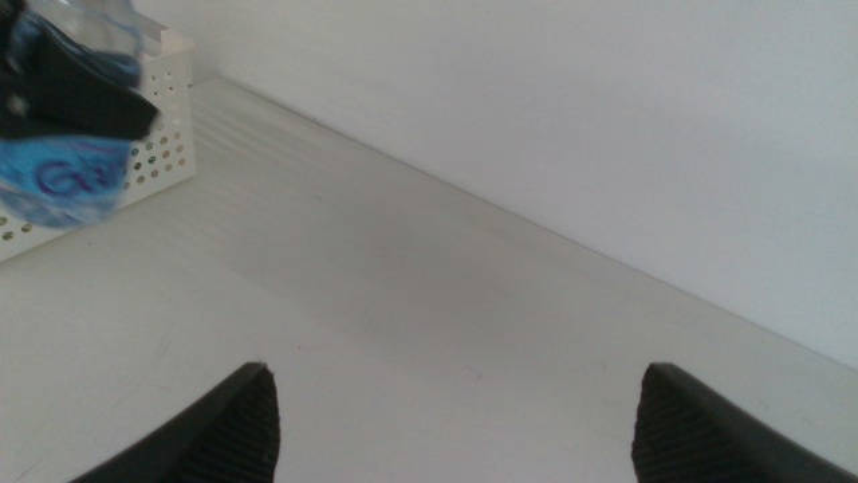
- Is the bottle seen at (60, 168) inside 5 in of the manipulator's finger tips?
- No
